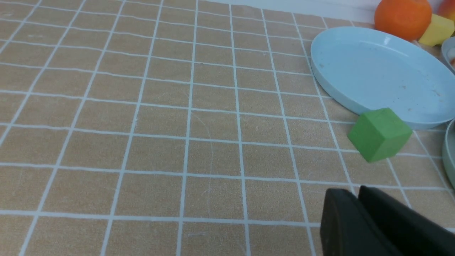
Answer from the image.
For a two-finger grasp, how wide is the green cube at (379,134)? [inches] 2.0 in.
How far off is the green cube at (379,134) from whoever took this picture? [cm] 28.4 cm.
